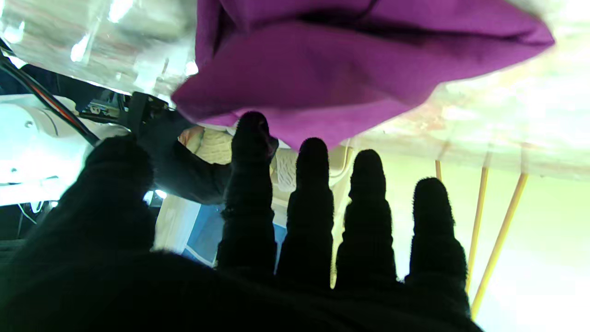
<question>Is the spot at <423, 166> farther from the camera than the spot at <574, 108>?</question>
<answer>Yes.</answer>
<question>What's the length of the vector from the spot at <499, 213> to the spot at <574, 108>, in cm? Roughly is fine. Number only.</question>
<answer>41</answer>
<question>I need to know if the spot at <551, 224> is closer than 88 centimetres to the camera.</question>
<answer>Yes.</answer>
